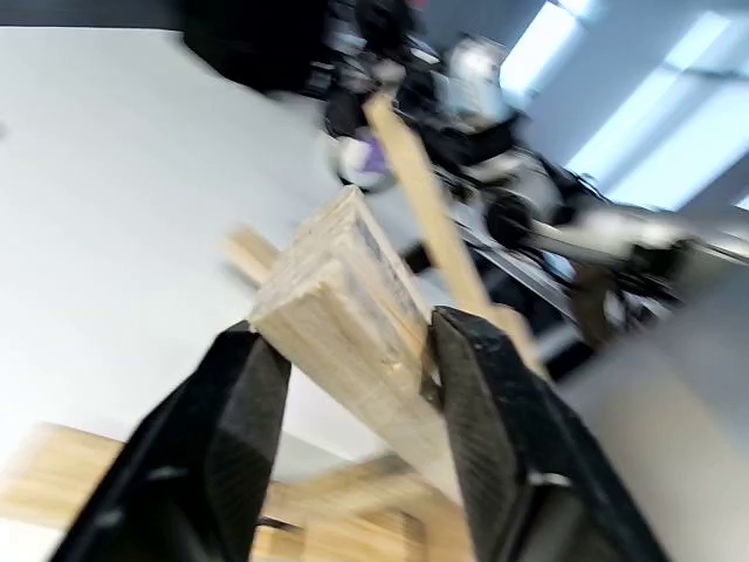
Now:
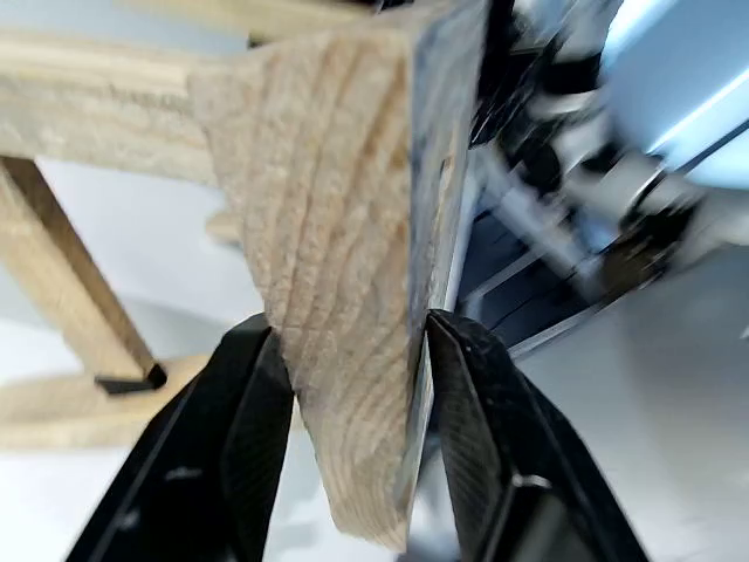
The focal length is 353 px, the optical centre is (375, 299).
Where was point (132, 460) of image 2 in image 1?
on the gripper
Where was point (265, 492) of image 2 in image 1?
on the gripper
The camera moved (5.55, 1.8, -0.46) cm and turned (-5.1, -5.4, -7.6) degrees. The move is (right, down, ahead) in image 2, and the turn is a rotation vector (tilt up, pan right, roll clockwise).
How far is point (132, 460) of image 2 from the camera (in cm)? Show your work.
Match in image 1: it moves with the camera, so can't triangulate
Depth ≈ 5.9 cm
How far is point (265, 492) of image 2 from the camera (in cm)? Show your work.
Match in image 1: it moves with the camera, so can't triangulate
Depth ≈ 7.0 cm
